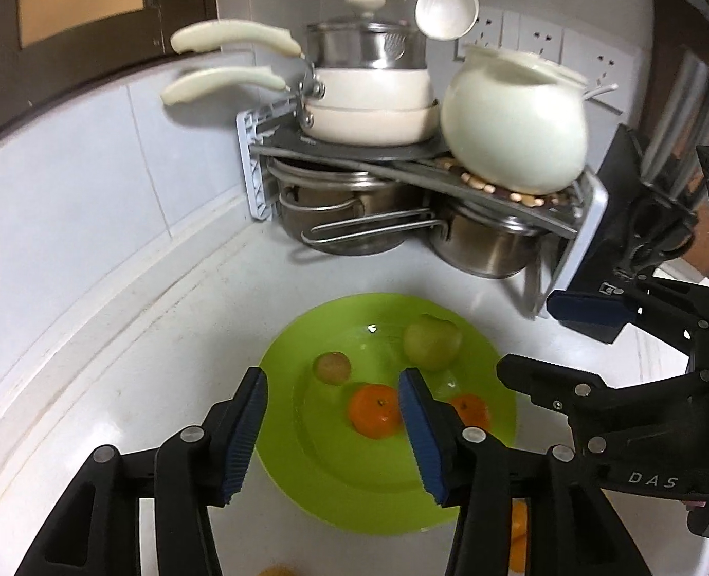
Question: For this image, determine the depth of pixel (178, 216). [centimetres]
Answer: ~33.6 centimetres

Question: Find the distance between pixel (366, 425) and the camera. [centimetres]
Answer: ~21.0 centimetres

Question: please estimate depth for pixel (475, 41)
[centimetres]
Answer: ~31.3 centimetres

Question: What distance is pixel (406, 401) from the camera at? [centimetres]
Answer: ~10.6 centimetres

